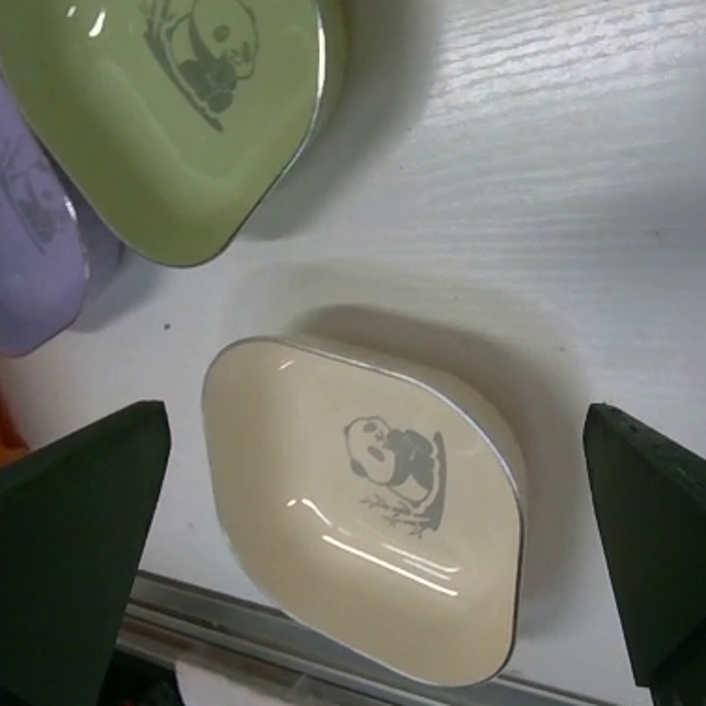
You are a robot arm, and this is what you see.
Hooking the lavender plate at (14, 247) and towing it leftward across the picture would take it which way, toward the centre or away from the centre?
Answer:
away from the centre
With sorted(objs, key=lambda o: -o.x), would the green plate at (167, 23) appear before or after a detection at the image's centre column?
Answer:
after
